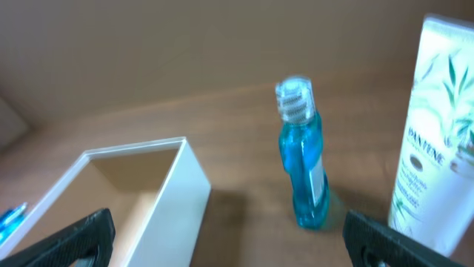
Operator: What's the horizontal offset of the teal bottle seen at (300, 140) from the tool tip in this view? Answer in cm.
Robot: 5.7 cm to the right.
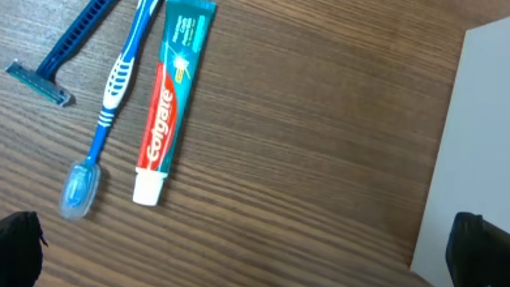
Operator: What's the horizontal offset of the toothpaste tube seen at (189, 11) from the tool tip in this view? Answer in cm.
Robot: 3.9 cm to the left.
